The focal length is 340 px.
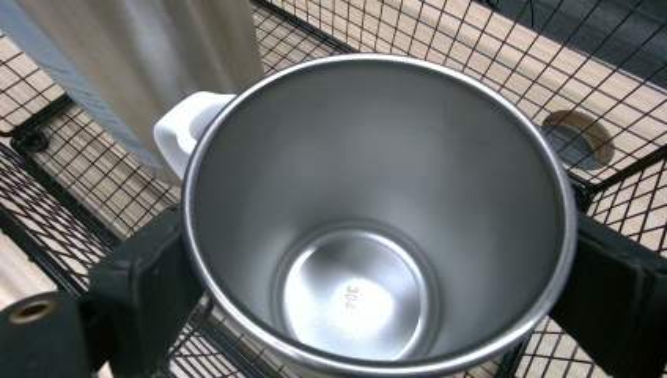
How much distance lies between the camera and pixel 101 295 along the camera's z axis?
5.7cm

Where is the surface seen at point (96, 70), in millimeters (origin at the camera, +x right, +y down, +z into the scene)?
(-78, -39, 112)

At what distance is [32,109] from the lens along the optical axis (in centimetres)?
23.7

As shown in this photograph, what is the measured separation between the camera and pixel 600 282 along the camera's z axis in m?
0.07

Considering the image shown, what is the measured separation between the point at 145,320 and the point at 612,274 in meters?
0.09

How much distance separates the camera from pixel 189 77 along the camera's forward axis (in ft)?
0.42

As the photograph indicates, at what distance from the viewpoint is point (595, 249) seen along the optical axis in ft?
0.22

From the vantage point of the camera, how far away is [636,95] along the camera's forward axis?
0.845 ft

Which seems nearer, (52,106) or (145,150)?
(145,150)

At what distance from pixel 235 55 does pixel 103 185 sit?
13.5 cm

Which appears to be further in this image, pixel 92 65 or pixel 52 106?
pixel 52 106

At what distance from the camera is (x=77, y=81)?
0.12 metres

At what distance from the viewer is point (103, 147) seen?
0.737ft

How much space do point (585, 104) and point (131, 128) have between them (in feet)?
0.97

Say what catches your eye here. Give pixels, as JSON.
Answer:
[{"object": "steel mug", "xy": [376, 219]}, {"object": "white handle", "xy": [176, 131]}]

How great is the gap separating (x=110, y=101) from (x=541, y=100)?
0.882 ft

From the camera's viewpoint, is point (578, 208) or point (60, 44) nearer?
point (60, 44)

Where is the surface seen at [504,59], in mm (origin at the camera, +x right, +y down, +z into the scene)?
(131, -99, 261)
